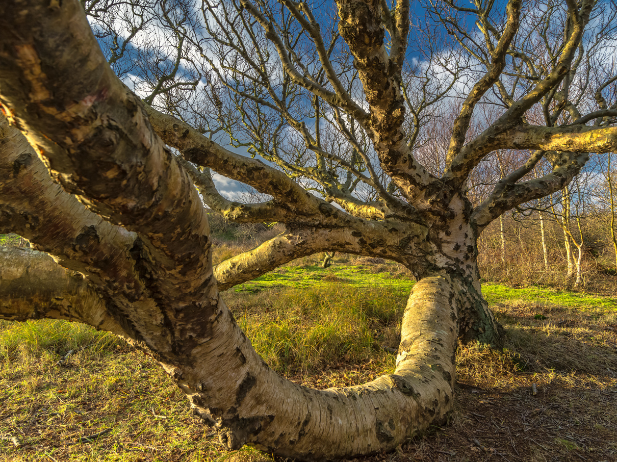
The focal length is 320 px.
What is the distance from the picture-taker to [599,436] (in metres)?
2.05

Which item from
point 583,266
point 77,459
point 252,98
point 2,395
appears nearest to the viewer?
point 77,459

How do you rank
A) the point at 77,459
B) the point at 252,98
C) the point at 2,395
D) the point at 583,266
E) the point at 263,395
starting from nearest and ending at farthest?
the point at 263,395 → the point at 77,459 → the point at 2,395 → the point at 252,98 → the point at 583,266

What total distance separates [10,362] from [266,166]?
3355mm

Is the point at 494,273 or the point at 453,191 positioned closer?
the point at 453,191

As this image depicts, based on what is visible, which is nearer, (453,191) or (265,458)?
(265,458)

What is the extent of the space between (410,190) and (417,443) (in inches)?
85.6

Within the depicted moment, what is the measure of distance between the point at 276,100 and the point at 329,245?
2178 millimetres

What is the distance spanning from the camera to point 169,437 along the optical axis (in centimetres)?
213

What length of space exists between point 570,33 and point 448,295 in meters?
2.75

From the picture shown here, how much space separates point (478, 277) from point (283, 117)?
3.77 m

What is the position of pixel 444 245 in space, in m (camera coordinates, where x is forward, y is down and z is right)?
(3.37, 0.14, 1.46)

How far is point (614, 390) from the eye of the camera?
2586 mm

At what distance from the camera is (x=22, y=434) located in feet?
7.37

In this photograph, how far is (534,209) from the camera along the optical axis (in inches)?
146

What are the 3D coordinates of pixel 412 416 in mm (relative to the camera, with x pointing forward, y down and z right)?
(2002, 1152, 651)

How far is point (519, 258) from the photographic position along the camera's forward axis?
10790mm

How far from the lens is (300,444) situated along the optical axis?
174cm

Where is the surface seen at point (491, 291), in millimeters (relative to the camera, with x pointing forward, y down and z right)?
(7194, 1373, 4170)

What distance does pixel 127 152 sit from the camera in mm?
765

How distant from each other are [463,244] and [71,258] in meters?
3.37

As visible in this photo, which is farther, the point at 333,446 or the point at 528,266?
the point at 528,266

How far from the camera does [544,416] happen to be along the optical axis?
225cm
